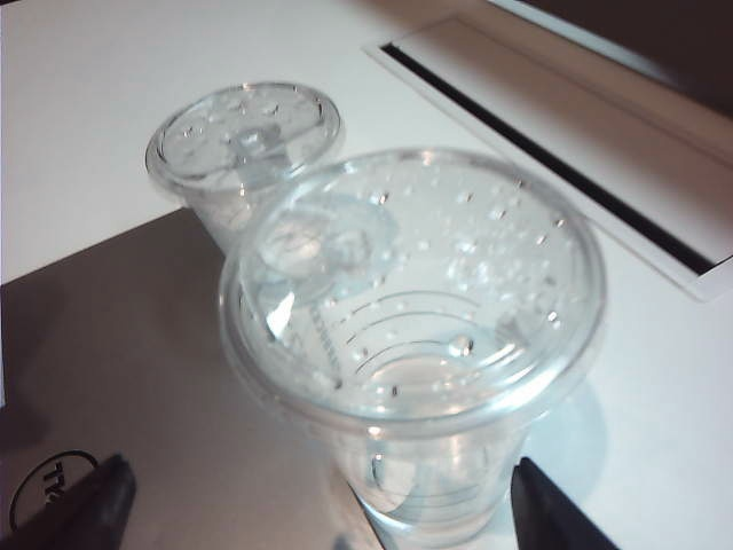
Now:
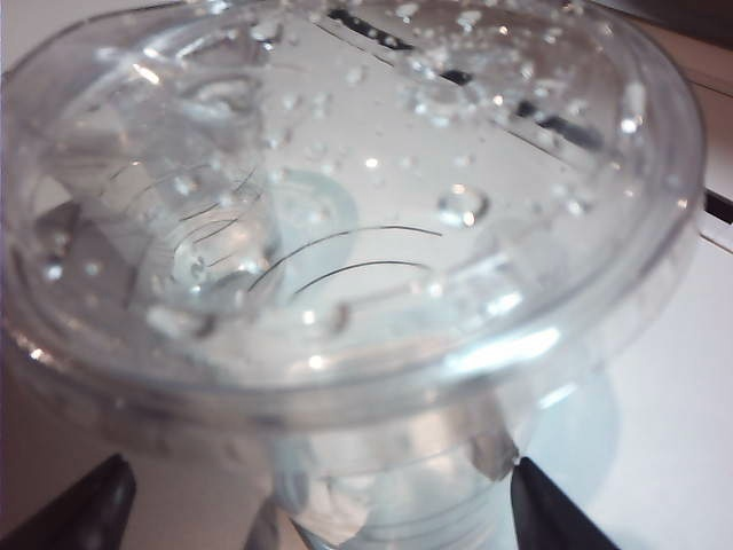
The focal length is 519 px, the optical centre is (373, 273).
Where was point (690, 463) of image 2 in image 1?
[623, 456]
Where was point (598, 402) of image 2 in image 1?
[563, 404]
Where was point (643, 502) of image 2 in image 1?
[582, 478]
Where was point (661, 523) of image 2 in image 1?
[593, 494]
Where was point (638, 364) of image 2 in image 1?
[600, 380]
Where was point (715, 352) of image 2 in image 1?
[662, 378]
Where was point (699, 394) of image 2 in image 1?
[642, 408]
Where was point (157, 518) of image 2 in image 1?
[241, 443]
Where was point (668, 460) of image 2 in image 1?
[607, 451]
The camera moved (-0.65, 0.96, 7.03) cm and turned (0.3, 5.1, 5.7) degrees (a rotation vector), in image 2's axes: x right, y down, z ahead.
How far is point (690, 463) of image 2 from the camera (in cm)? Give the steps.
Same point in image 1: (623, 456)
Lens distortion: small
Corrected for the turn = (623, 456) rotated by (-0.3, -5.1, -5.7) degrees = (585, 429)
Parallax in x = 585 − 690 = -105 px
Pixels from centre = 585 − 373 = 212 px
Depth = (focal length × move right − pixels from centre × move ahead) ÷ parallax = (519 × (-0.65) − 212 × 7.03) ÷ (-105) = (-337.35 − 1490.36) ÷ (-105) = -1827.71 ÷ (-105) = 17.4 cm
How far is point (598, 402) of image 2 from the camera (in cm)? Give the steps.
Same point in image 1: (563, 404)
Lens distortion: small
Corrected for the turn = (563, 404) rotated by (-0.3, -5.1, -5.7) degrees = (524, 386)
Parallax in x = 524 − 598 = -74 px
Pixels from centre = 524 − 373 = 151 px
Depth = (focal length × move right − pixels from centre × move ahead) ÷ parallax = (519 × (-0.65) − 151 × 7.03) ÷ (-74) = (-337.35 − 1061.53) ÷ (-74) = -1398.88 ÷ (-74) = 18.9 cm
